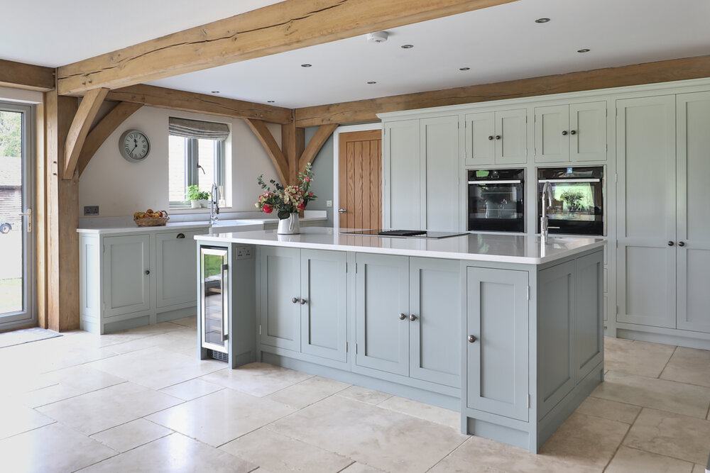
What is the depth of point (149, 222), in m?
5.242
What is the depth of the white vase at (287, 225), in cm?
401.2
